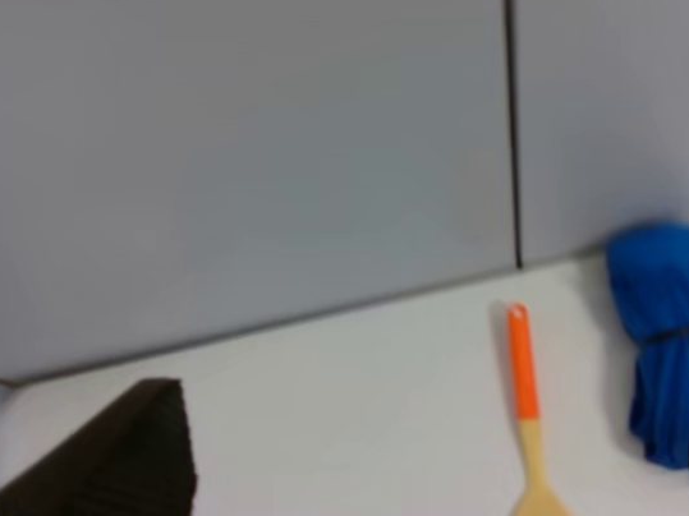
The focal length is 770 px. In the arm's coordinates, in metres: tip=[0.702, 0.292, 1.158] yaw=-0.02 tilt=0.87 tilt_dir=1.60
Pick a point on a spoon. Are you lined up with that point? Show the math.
Spoon: at (523, 377)
Going straight down, the gripper lands: below the picture
Offset right in the picture ≈ 0.048 m
Offset up in the picture ≈ 0.103 m
Picture right, in the arm's axes = (cos(yaw), sin(yaw)) = (cos(-0.02), sin(-0.02)) = (1.000, -0.020)
Picture up, in the arm's axes = (-sin(yaw), cos(yaw)) = (0.020, 1.000)
Move = offset right × picture right + offset up × picture up = 0.048 × (1.000, -0.020) + 0.103 × (0.020, 1.000) = (0.050, 0.102) m
Target = tip + move = (0.702, 0.292) + (0.050, 0.102) = (0.752, 0.394) m
Distance to move = √(0.050² + 0.102²) = 0.114 m
Lined up (within 0.02 m)? 0.114 ≥ 0.02, so no
